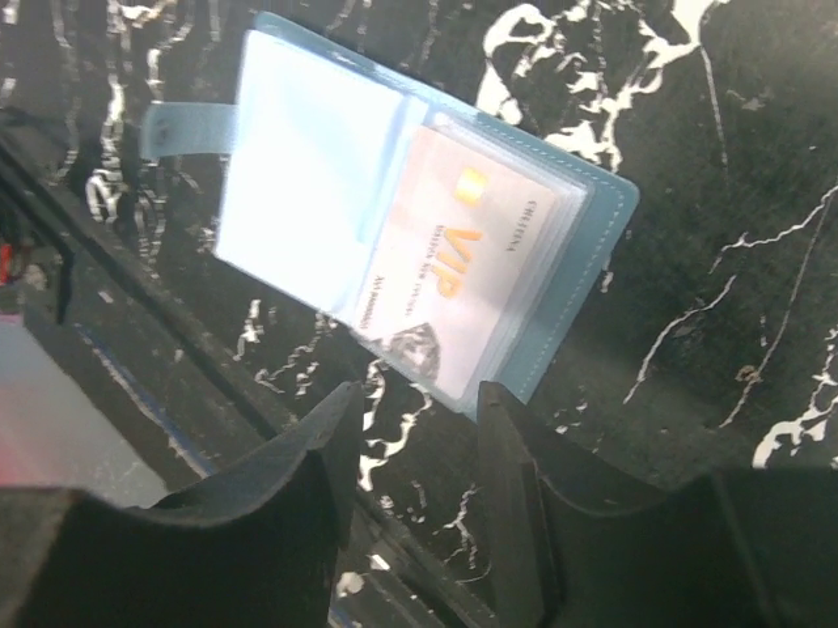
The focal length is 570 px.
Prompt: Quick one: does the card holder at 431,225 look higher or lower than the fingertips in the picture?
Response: Higher

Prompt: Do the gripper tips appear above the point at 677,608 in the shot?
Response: Yes

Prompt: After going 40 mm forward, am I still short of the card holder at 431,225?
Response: Yes

